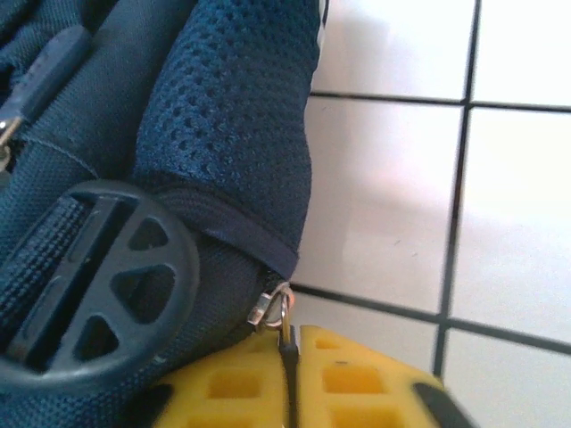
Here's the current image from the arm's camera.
Query: Please give distance of the surface at x=209, y=148 from the surface at x=385, y=341.
A: 10 cm B: 6 cm
Result: A
Query: Could you work out the distance between the surface at x=468, y=265 and the surface at x=449, y=87?
A: 9 cm B: 14 cm C: 23 cm
Result: A
Query: ok so the surface at x=340, y=268 and the surface at x=209, y=148, which one is further away from the camera in this shot
A: the surface at x=209, y=148 B: the surface at x=340, y=268
Result: B
Query: Seen from the camera, which is farther off, the surface at x=468, y=265 or the surface at x=449, y=87?
A: the surface at x=468, y=265 B: the surface at x=449, y=87
Result: B
Query: How much distance separates the camera from the surface at x=492, y=191?
A: 15 cm B: 29 cm
Result: A
Query: Compared with the surface at x=277, y=365, is the surface at x=385, y=341 closer to the camera?
A: No B: Yes
Result: A
